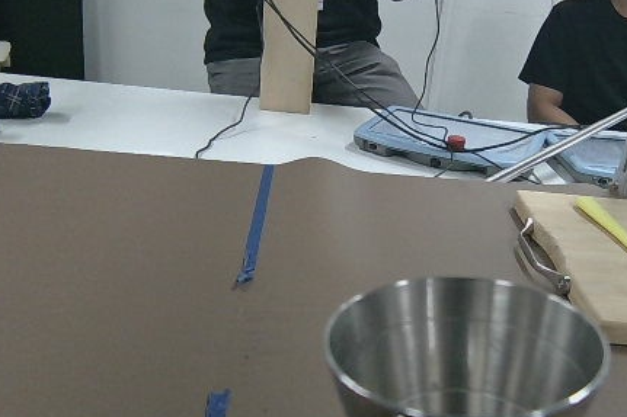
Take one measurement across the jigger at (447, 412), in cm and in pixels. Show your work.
True size ≈ 5.2 cm
Endpoints: (346, 412), (585, 412)
Apparent size = 585 − 346 = 239 px
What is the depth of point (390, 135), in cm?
110.1
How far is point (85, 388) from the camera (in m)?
0.343
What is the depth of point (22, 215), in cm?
51.3
